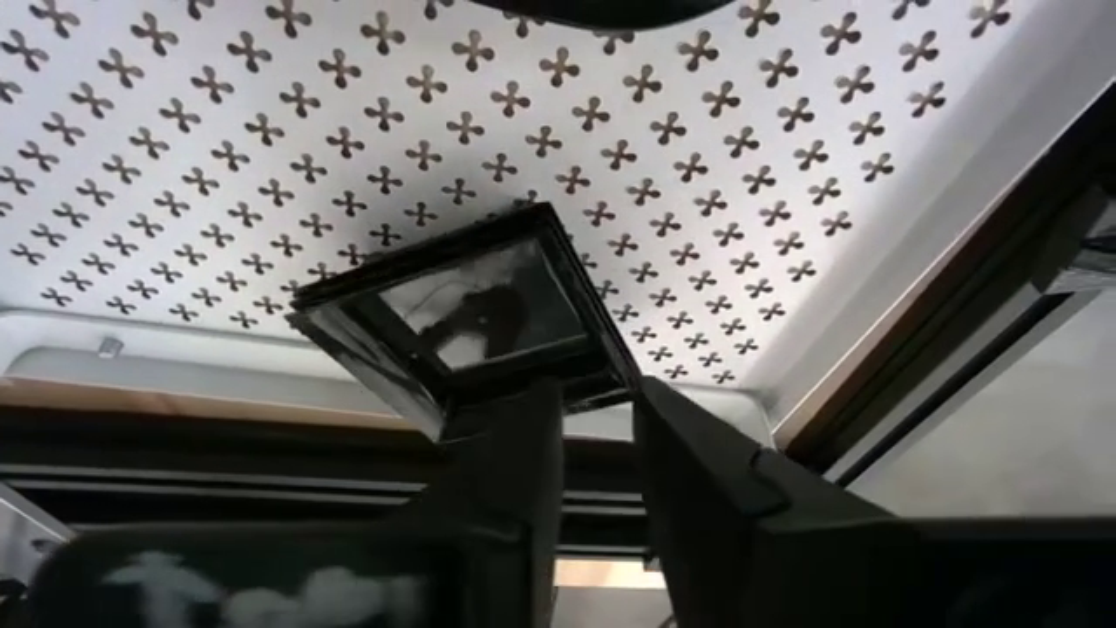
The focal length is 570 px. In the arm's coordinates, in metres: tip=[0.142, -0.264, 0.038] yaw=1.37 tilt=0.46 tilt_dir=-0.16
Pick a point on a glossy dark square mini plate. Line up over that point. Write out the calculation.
Glossy dark square mini plate: pixel (464, 314)
Spot straight below the gripper: (600, 311)
Error right in the image ≈ -0.031 m
Error up in the image ≈ -0.004 m
Image right, in the arm's axes = (cos(yaw), sin(yaw)) = (cos(1.37), sin(1.37)) = (0.199, 0.980)
Image up, in the arm's axes = (-sin(yaw), cos(yaw)) = (-0.980, 0.199)
Move = error right * image right + error up * image up = -0.031 * (0.199, 0.980) + (-0.004) * (-0.980, 0.199) = (-0.002, -0.031) m
Target = tip + move = (0.142, -0.264) + (-0.002, -0.031) = (0.140, -0.295) m
Length of the move = sqrt((-0.002)^2 + (-0.031)^2) = 0.031 m
Lined up before moving (within 0.02 m)? 0.031 >= 0.02, so no
